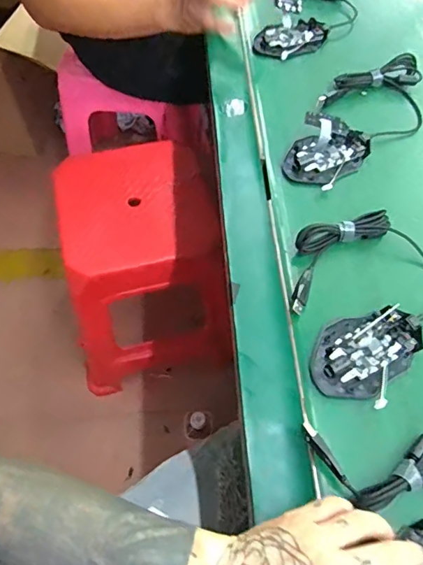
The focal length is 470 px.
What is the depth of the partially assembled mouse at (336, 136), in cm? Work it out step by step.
Endpoints: (281, 168), (421, 76)
Real span ≈ 21.7 cm
Span in the image = √((421 - 281)² + (168 - 76)²) = 168 px
Distance = focal length · real span / span in the image = 470 · 21.7 / 168 = 60.7 cm
